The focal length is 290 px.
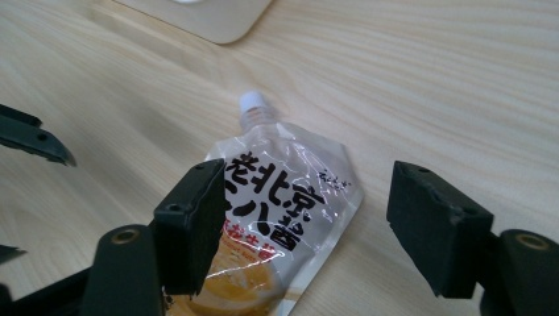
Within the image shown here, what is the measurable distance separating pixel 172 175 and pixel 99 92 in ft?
0.380

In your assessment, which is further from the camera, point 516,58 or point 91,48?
point 91,48

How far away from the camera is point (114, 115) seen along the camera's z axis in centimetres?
22.9

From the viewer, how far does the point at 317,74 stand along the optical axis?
194 mm

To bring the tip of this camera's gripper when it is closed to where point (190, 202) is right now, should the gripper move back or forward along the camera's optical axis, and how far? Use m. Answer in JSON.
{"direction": "back", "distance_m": 0.042}

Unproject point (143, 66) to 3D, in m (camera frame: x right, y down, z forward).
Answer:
(-0.115, -0.077, 0.241)

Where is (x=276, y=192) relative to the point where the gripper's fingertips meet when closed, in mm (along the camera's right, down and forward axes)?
(-10, 13, 44)

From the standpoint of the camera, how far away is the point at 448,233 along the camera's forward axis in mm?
70

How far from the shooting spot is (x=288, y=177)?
0.158 metres

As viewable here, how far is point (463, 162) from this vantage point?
0.498 ft

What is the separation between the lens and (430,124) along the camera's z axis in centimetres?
16.3

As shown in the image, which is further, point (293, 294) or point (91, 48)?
point (91, 48)

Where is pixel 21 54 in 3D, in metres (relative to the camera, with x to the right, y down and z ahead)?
(-0.266, -0.107, 0.294)

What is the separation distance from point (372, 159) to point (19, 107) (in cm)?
31.6

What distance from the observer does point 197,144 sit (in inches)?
7.83

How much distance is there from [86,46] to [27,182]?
0.439 ft

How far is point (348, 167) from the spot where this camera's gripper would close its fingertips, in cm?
5.7

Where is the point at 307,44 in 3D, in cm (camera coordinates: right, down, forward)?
(2.0, -8.1, 20.4)

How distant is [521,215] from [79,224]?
0.266 m

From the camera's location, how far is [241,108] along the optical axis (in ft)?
0.602

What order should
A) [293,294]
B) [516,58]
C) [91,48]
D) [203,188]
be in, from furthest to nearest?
[91,48] → [516,58] → [293,294] → [203,188]

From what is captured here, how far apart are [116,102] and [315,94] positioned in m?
0.164

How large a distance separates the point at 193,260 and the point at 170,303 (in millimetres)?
97

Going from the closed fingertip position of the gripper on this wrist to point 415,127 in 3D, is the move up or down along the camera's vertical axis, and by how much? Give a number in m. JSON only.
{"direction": "up", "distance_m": 0.024}

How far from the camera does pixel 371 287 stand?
14.3cm

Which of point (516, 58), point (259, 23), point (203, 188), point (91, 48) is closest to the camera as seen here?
point (203, 188)

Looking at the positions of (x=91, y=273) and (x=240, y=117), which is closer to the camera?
(x=91, y=273)
